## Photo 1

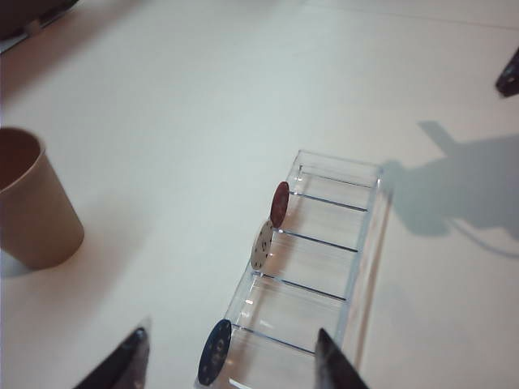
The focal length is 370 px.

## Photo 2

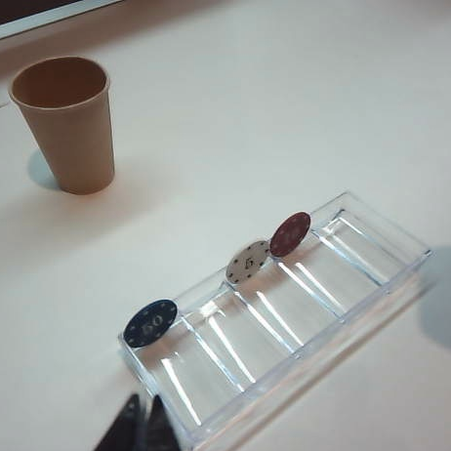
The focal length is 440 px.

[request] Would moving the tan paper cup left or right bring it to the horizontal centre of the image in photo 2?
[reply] right
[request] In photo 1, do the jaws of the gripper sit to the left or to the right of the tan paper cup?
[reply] right
